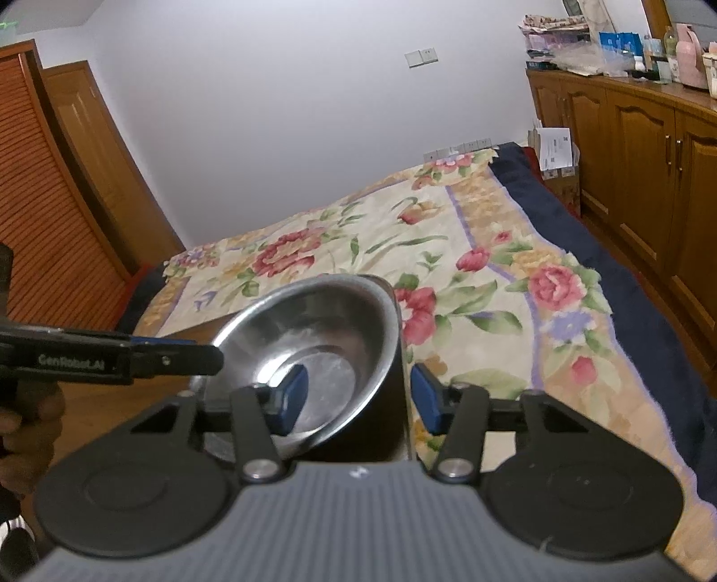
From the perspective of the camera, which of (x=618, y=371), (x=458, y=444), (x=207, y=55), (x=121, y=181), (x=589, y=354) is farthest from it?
(x=121, y=181)

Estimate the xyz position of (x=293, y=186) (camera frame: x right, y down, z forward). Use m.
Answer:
(-0.412, -0.661, 1.950)

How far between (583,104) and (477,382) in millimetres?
1343

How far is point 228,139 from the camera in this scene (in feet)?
5.748

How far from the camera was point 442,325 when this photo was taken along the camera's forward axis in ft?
1.867

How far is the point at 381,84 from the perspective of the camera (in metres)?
1.558

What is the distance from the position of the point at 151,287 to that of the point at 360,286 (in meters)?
1.294

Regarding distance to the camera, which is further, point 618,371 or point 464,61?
point 464,61

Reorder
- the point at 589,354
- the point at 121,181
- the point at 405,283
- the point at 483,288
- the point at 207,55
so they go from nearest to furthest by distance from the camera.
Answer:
1. the point at 589,354
2. the point at 483,288
3. the point at 405,283
4. the point at 207,55
5. the point at 121,181

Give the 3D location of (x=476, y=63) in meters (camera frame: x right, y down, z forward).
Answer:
(0.640, -1.271, 1.425)

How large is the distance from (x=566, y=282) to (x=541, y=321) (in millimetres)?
110

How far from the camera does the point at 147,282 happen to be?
1166mm

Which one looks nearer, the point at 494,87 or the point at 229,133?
the point at 494,87

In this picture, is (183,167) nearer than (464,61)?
No

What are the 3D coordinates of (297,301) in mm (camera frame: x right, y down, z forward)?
(-38, 5, 199)

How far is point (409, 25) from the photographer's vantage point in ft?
4.352

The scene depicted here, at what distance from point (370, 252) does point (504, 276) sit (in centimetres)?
36.5

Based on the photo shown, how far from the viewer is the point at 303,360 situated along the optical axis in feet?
0.628

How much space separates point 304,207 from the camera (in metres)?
2.031

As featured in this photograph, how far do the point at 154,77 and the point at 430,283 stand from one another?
6.935 feet

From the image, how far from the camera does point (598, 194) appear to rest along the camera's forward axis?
119.9 centimetres

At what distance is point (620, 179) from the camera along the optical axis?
3.154 ft

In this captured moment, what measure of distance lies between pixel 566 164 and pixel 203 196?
2.182m
